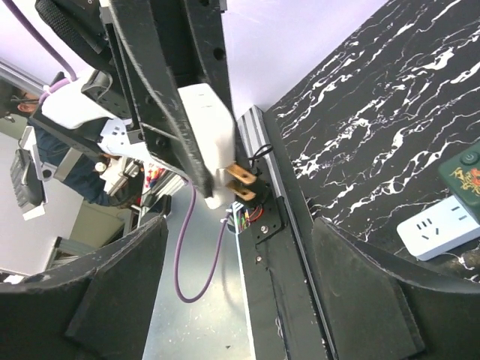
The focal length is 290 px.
Query: Would the gripper's fingertips pass the small white power strip on a forward move of 0.04 m?
(A) Yes (B) No
Result: B
Query: The small white power strip right of jaws?
(A) Yes (B) No
Result: A
Query: Could you check whether the dark green plug block near 460,172 is right or left of the gripper in this image?
(A) left (B) right
Result: B
